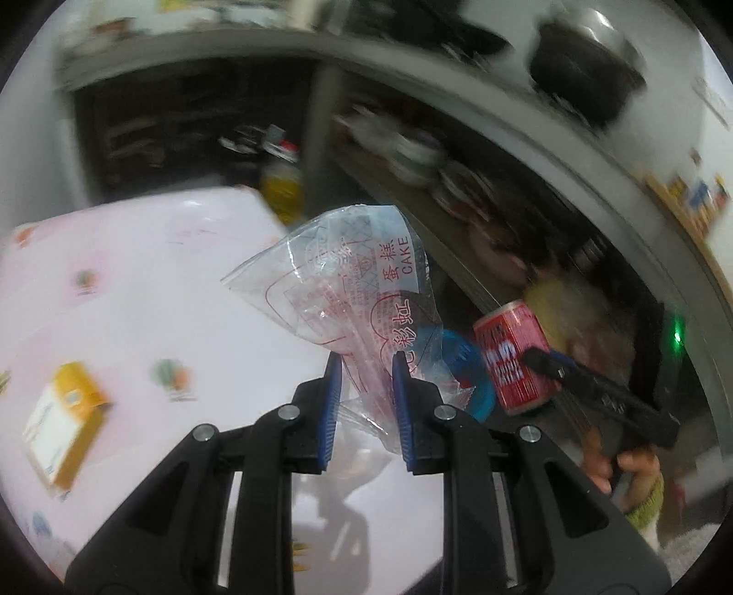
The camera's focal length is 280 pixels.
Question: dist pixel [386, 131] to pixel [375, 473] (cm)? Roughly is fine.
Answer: 93

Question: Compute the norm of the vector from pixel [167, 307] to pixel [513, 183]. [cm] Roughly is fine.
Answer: 91

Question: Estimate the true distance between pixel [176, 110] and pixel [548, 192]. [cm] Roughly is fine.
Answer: 150

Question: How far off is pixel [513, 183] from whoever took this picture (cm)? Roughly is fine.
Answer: 75

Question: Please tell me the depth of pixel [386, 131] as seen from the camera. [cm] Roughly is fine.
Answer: 84

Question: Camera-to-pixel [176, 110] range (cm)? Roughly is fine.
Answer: 85

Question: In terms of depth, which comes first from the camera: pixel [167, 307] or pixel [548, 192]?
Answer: pixel [167, 307]

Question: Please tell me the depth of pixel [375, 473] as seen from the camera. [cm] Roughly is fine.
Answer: 22

